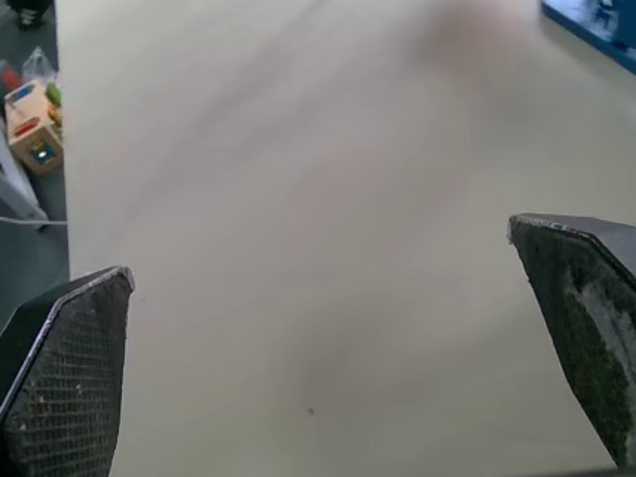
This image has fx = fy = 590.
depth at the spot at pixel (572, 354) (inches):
3.4
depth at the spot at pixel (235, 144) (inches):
9.8
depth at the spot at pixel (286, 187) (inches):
8.8
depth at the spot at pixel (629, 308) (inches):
2.8
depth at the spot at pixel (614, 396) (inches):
3.0
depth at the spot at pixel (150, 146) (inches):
10.4
